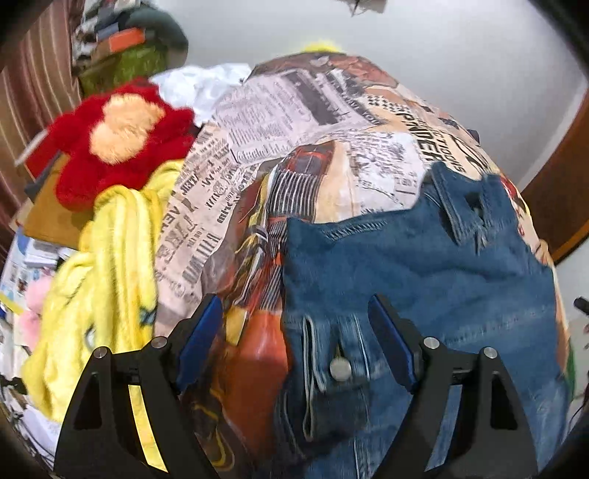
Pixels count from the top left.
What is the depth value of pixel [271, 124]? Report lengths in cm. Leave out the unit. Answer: 34.0
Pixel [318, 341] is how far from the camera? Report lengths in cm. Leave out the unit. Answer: 16.3
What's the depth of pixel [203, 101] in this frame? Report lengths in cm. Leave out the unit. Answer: 38.4
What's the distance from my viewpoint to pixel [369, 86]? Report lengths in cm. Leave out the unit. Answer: 43.9
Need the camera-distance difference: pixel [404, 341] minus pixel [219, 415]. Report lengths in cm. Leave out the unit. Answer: -7.2
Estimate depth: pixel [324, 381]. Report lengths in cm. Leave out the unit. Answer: 14.4
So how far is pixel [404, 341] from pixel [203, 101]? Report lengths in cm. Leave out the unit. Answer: 50.6
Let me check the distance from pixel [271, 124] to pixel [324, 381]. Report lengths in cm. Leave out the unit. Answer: 35.8
